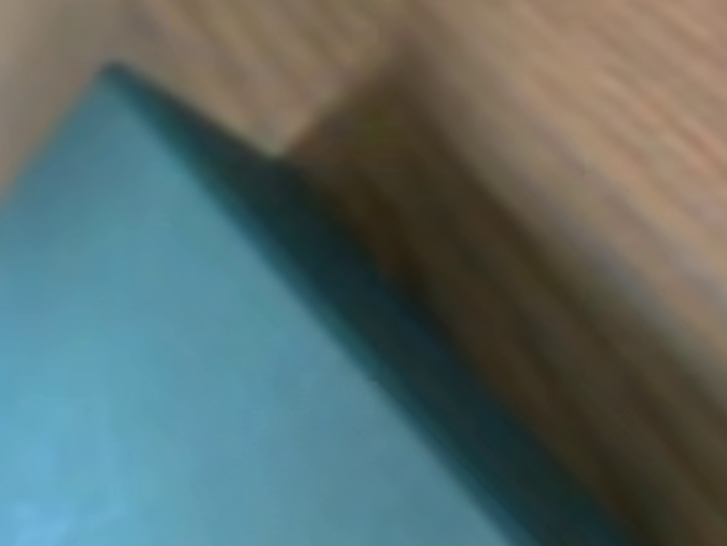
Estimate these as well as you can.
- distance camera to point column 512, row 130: 31.4 centimeters
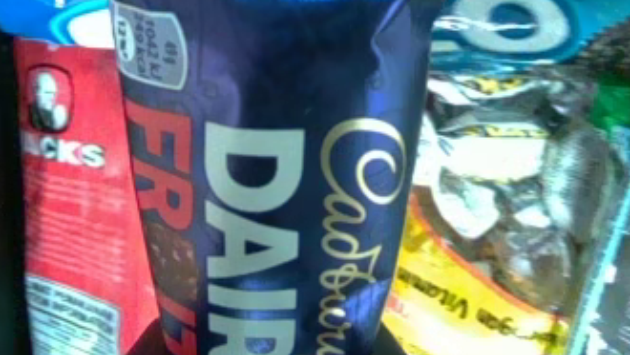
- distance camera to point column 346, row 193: 6.4 centimeters
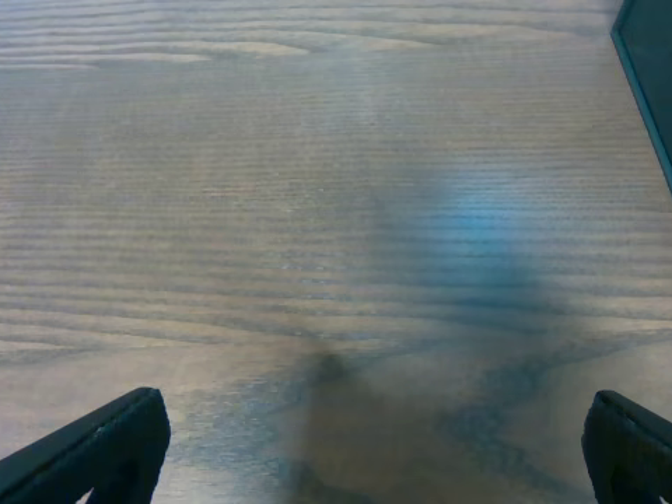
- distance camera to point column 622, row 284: 18.2 centimeters
